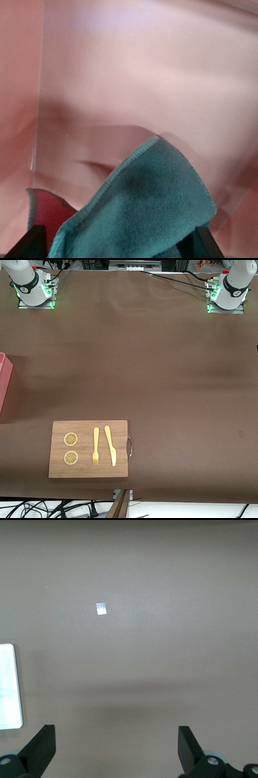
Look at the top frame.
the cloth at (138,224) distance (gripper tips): 0.015 m
